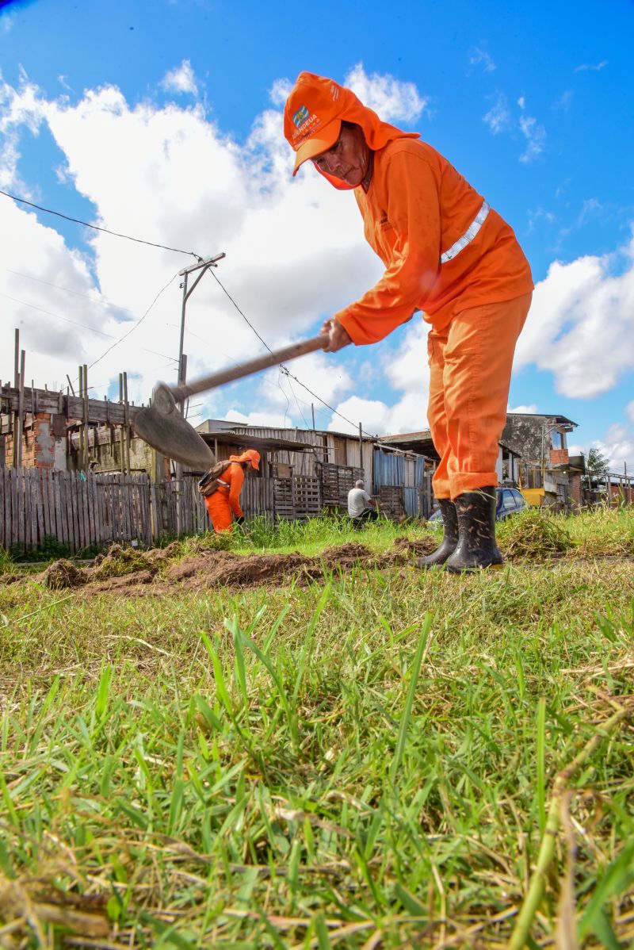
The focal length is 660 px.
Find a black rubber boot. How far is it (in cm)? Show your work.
Location: (475, 532)
Opposite edges: (471, 570), (480, 488)
Apparent size = √((480 - 471)² + (570 - 488)²) = 82 px
Real size ≈ 30.3 cm
Distance = focal length · real size / apparent size = 660 · 30.3 / 82 = 243.9 cm
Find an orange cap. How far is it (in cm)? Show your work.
Location: (326, 119)
Opposite edges: (284, 109), (417, 138)
Apparent size = √((417 - 284)² + (138 - 109)²) = 136 px
Real size ≈ 51.7 cm
Distance = focal length · real size / apparent size = 660 · 51.7 / 136 = 250.9 cm
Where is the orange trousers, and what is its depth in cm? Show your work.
Location: (471, 392)
Opposite edges: (452, 497), (488, 305)
Apparent size = √((488 - 452)² + (497 - 305)²) = 195 px
Real size ≈ 72.3 cm
Distance = focal length · real size / apparent size = 660 · 72.3 / 195 = 244.7 cm
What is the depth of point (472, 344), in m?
2.421
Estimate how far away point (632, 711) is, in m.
1.113
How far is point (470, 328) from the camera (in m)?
2.441
